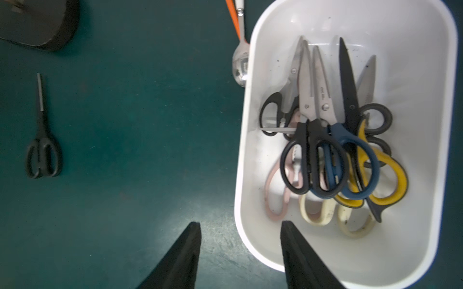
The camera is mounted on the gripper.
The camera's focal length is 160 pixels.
How far forward is the scissors @ (44, 147), measured from the fingertips along where the gripper points? Round it. 19 centimetres along the approach axis.
Which way should the end effector shift to line up with the scissors @ (44, 147), left or right? The answer is left.
